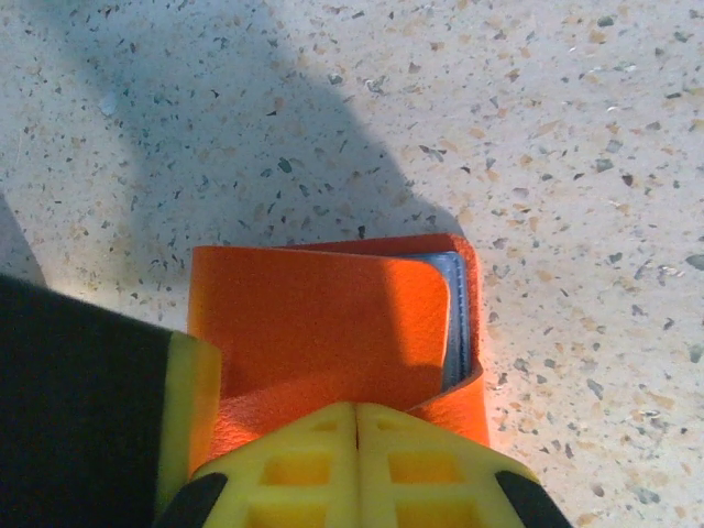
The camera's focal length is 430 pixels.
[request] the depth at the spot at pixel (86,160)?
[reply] About 13.9 cm.
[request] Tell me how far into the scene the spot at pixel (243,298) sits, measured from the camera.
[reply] About 9.5 cm.
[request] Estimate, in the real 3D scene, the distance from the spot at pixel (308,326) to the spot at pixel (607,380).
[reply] About 6.4 cm.
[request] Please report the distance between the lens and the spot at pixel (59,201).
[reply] About 14.2 cm.
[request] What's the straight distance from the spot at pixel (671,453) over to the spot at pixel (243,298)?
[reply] About 9.4 cm.
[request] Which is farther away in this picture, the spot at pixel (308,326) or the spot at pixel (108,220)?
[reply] The spot at pixel (108,220).
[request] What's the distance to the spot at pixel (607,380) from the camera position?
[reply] About 8.9 cm.
